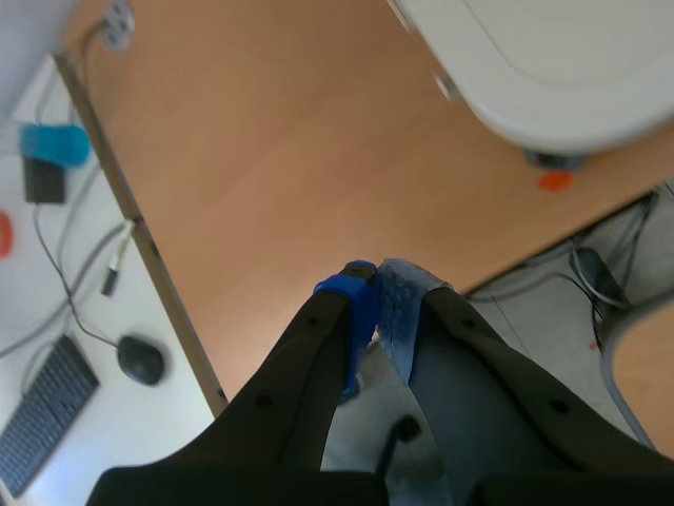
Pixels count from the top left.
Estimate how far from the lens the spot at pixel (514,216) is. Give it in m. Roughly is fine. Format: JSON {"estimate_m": 0.39}
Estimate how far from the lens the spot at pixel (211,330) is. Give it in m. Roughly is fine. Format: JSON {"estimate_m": 0.58}
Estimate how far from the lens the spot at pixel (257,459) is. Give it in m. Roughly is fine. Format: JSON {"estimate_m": 0.06}
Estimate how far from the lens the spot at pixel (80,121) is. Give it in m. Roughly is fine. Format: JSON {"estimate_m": 0.67}
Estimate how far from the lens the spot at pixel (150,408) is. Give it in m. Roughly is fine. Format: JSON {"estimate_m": 0.65}
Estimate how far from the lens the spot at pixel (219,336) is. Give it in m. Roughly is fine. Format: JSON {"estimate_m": 0.58}
